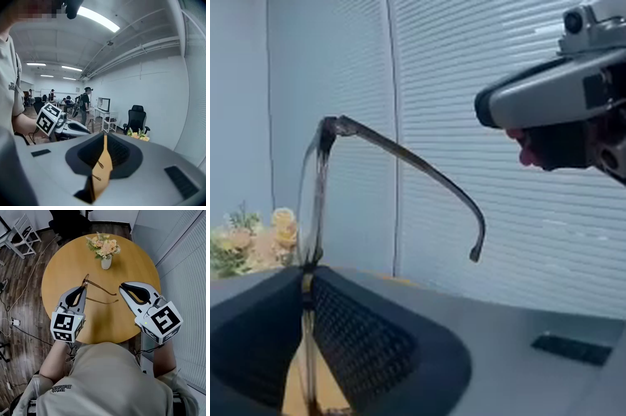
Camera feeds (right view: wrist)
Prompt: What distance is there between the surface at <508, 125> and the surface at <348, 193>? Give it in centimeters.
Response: 100 centimeters

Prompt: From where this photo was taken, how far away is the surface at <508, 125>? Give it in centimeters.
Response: 16 centimeters

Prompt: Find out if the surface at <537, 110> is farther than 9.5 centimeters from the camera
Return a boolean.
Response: true

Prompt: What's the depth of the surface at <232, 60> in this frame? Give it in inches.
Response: 49 inches

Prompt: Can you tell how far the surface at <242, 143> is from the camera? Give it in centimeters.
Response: 144 centimeters

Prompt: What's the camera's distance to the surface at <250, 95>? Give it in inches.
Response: 55 inches

